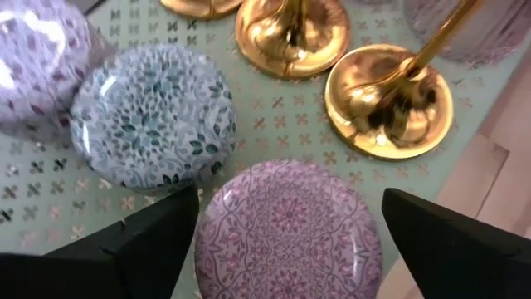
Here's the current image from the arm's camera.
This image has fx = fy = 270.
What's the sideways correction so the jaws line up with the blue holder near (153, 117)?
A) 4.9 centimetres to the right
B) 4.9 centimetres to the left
B)
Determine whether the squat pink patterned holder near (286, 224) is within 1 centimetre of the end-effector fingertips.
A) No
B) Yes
A)
